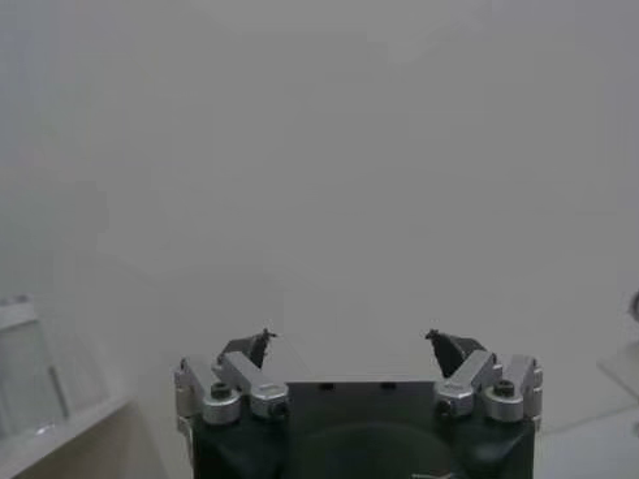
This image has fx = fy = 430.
What depth would a depth sensor at the camera report for the point at (150, 344), in centimeters? Roughly is fine. Tell me briefly. 66 cm from the camera.
how far is it the point at (234, 37) to the point at (370, 314)
In centimeters, please. Roughly is fine. Tell me briefly. Just about 45 cm.
What's the z-distance of the point at (129, 186) from the camera, in centimeters? Roughly is fine. Tell me briefly. Somewhere near 65 cm.
Where along the depth axis is the point at (370, 314), counting from the camera, in centimeters? Roughly is fine. Tell me briefly. Estimated at 63 cm.
How far away from the viewer does the point at (418, 167) sit, in centimeters? Roughly is fine. Tell me briefly. About 61 cm.
